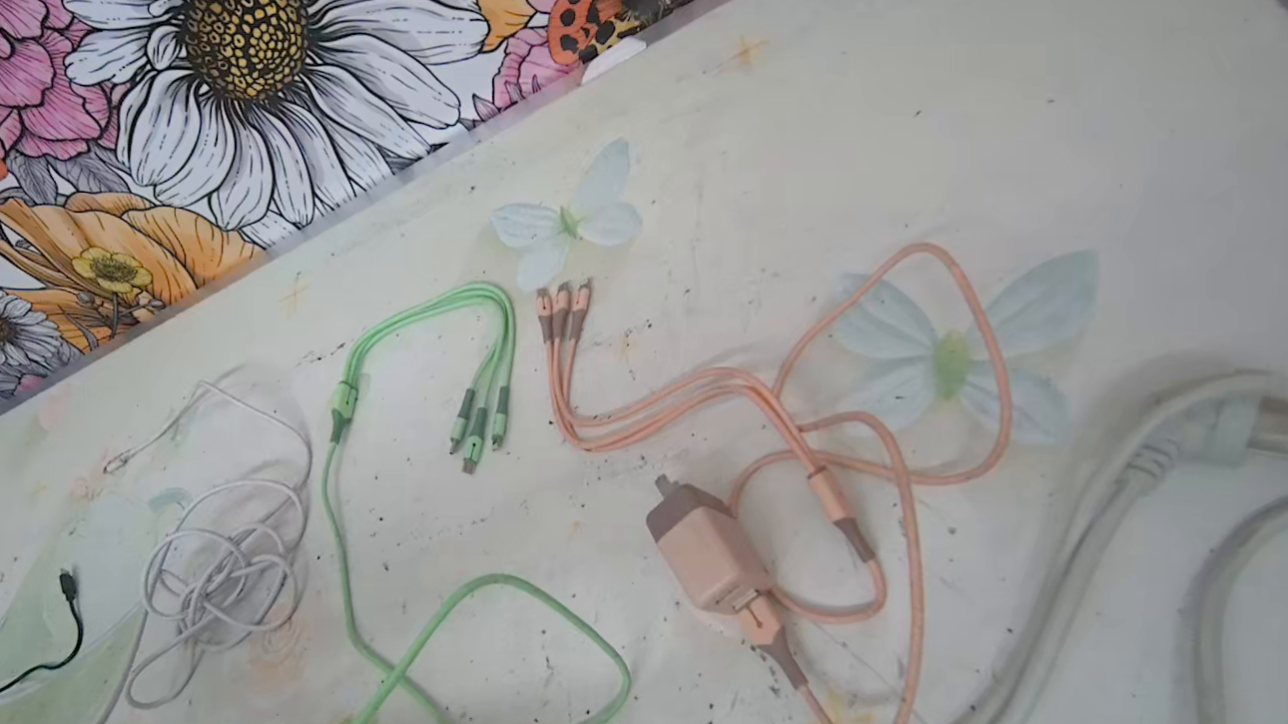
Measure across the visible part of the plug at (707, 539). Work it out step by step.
True span: about 3.5 cm
Endpoints: (668, 564), (738, 521)
Apparent span = sqrt((738 - 668)^2 + (564 - 521)^2) = 82 px
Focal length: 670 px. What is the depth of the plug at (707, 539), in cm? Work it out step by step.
Distance from the camera = focal length * true span / apparent span = 670 * 3.5 / 82 = 28.6 cm
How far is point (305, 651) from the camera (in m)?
0.414
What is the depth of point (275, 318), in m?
0.558
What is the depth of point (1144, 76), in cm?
30.9
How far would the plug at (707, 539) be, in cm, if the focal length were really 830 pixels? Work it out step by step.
Distance from the camera = focal length * true span / apparent span = 830 * 3.5 / 82 = 35.4 cm
